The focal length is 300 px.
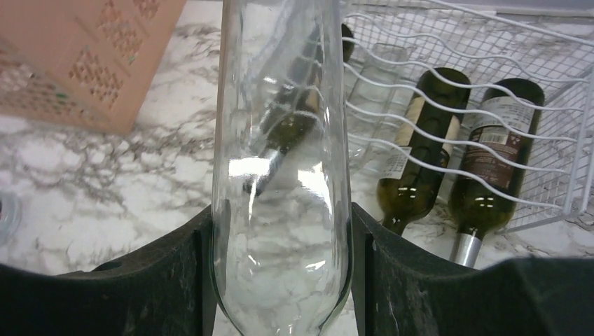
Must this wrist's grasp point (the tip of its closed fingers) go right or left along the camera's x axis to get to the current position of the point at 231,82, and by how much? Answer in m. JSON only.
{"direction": "left", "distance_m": 0.025}

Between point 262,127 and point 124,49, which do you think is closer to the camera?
point 262,127

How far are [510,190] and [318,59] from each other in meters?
0.331

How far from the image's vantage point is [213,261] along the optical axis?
0.367 feet

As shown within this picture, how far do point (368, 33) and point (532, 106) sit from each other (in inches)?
11.24

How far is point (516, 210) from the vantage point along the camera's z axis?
0.421m

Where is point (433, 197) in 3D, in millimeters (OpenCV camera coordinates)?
(166, 34, 374)

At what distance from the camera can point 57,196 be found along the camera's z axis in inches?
18.40

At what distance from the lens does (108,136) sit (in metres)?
0.497

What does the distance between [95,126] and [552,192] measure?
69.7 centimetres

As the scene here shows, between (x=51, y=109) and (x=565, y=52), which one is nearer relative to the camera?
(x=51, y=109)

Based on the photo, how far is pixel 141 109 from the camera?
0.511 meters

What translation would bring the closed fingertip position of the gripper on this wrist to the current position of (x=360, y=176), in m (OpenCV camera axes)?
(0.097, -0.010, 0.302)

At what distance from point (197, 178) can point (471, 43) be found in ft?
1.681

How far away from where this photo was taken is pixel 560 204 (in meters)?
0.420

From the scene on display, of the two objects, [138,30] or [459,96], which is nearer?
[459,96]

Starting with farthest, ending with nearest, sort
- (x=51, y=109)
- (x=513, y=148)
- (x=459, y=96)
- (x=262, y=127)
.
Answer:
(x=51, y=109)
(x=459, y=96)
(x=513, y=148)
(x=262, y=127)

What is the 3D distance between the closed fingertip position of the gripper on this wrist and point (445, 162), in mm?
299

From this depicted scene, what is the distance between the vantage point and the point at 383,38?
0.533m

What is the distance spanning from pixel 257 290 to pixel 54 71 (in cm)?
39.4

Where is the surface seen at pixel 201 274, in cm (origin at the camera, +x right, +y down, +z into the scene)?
(-3.2, 3.4, 10.0)

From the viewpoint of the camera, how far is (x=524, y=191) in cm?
42.9

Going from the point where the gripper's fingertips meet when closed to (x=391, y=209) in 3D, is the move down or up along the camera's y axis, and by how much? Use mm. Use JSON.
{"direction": "down", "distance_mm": 31}

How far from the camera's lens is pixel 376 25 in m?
0.540

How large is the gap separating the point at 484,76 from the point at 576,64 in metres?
0.152

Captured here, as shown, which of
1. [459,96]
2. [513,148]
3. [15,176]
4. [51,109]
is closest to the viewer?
[513,148]

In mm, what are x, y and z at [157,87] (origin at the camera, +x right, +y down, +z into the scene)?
(-244, -144, 525)
